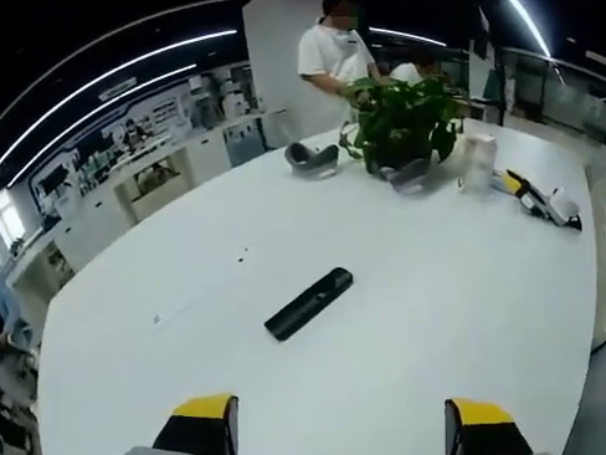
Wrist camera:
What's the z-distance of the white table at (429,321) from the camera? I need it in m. 0.30 m
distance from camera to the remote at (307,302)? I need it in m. 0.36 m
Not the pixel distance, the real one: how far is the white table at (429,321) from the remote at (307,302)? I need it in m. 0.17 m
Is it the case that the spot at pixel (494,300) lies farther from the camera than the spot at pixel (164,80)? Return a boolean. false
